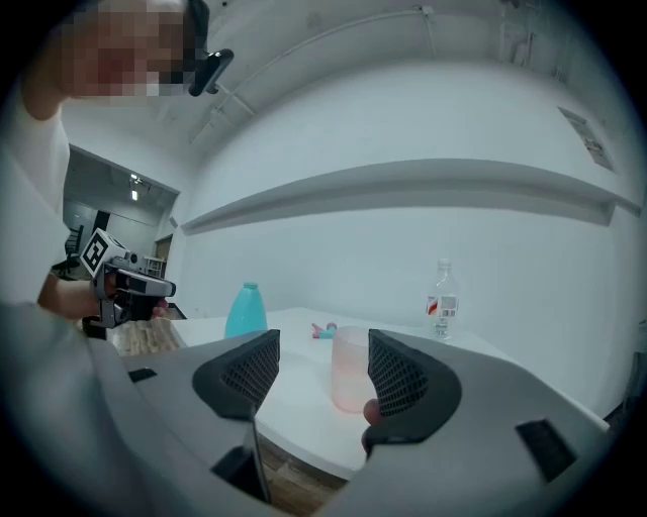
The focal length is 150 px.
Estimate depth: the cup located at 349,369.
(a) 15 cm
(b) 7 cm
(a)
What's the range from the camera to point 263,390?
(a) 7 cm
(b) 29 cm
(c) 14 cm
(a)
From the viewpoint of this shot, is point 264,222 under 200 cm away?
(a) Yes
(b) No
(a)
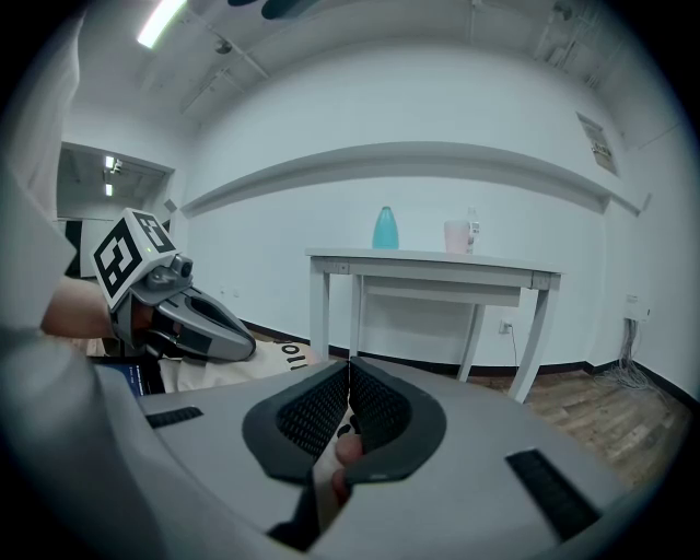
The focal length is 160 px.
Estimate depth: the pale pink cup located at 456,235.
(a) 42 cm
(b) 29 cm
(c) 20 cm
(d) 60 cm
(a)
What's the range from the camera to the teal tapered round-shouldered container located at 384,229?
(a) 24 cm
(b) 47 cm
(b)
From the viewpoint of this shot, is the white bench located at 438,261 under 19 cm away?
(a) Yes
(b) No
(b)
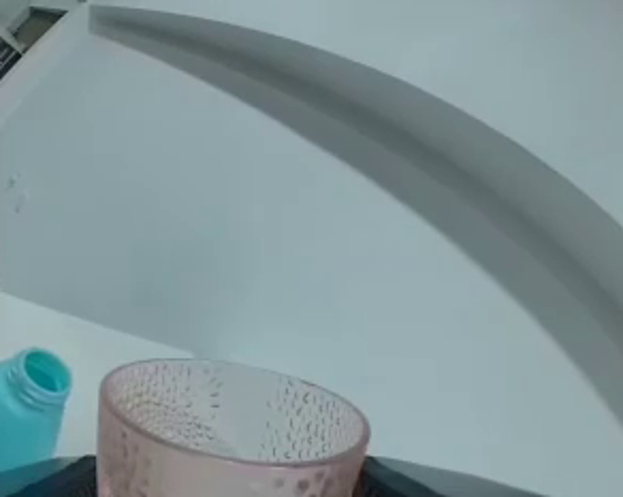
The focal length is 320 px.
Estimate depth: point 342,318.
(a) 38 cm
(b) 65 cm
(b)
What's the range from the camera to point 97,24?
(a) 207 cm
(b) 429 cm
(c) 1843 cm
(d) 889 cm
(a)
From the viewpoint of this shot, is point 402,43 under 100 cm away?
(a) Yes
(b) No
(a)
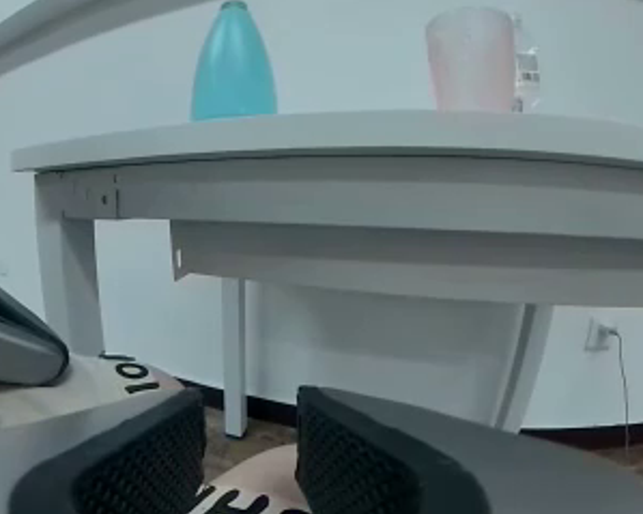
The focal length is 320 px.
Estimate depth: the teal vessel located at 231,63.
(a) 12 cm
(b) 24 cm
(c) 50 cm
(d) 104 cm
(b)
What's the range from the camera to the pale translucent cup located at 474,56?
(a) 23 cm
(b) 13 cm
(a)
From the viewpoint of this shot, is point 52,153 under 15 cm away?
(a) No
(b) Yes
(a)
